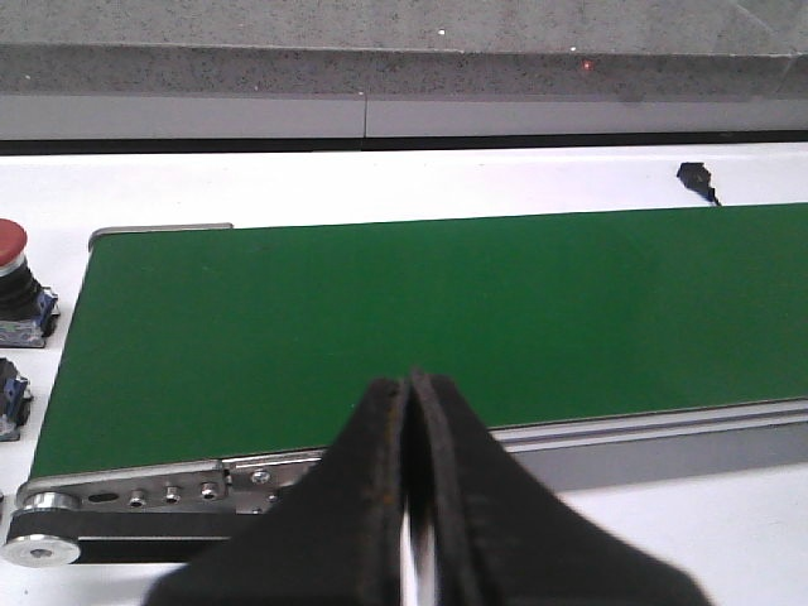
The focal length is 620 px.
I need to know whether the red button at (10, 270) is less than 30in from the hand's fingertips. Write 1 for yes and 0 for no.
1

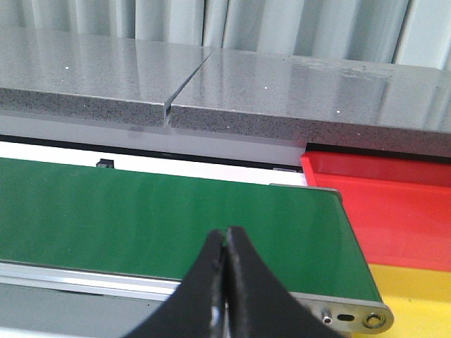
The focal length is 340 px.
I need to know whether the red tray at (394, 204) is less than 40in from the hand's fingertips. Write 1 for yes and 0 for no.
1

